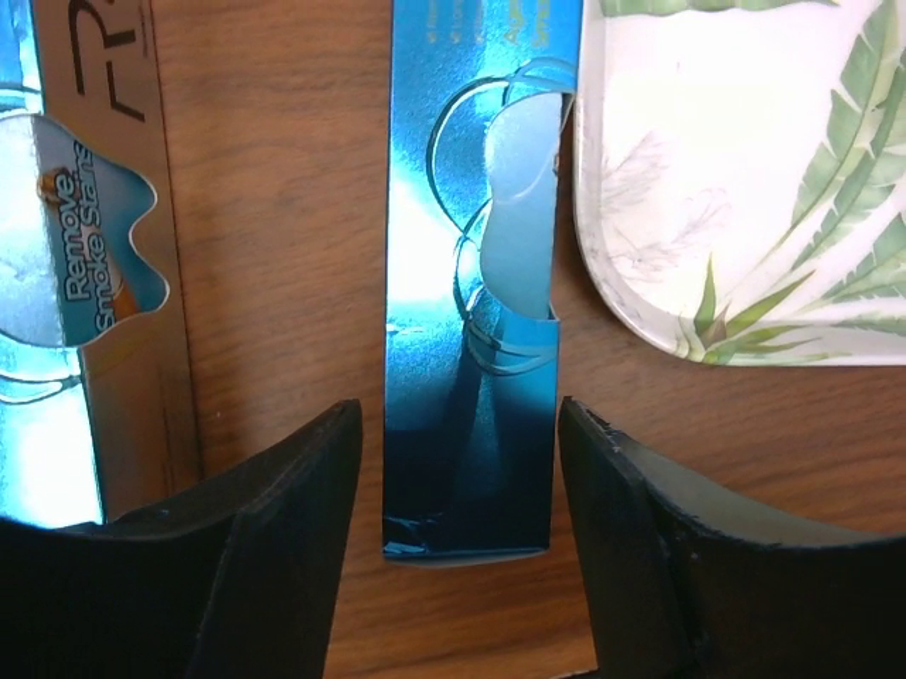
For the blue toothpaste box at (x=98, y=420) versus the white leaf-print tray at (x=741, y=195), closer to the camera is the blue toothpaste box.
